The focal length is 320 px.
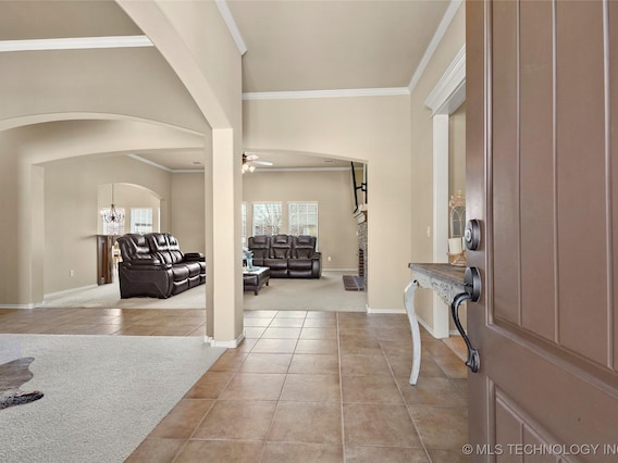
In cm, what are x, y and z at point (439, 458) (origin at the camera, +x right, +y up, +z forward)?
(65, -114, 159)

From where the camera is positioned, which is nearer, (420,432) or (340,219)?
(420,432)

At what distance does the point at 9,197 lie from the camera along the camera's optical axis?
16.6 ft

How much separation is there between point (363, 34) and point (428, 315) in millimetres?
3133

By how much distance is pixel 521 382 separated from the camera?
24.7 inches

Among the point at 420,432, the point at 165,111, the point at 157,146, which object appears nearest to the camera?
the point at 420,432

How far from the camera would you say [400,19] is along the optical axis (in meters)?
2.97

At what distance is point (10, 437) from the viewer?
1804 mm

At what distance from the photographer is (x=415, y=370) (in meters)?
2.35

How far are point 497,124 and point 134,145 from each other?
5.08 metres

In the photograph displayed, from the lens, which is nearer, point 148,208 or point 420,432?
point 420,432

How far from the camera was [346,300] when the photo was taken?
541 centimetres

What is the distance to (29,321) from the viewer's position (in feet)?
14.1

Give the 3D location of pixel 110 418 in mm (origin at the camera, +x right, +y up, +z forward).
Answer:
(-1217, -1152, 1972)

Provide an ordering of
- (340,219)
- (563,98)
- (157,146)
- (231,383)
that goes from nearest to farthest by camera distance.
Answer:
(563,98)
(231,383)
(157,146)
(340,219)

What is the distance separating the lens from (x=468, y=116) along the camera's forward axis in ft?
2.86

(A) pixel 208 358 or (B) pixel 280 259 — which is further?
(B) pixel 280 259

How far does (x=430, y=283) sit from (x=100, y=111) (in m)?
3.77

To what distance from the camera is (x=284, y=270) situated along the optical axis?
808 centimetres

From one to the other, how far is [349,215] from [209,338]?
6748mm

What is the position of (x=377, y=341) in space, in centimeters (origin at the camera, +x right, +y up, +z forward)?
(71, -114, 329)

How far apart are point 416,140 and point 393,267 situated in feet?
5.71

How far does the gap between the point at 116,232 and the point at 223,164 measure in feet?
29.4
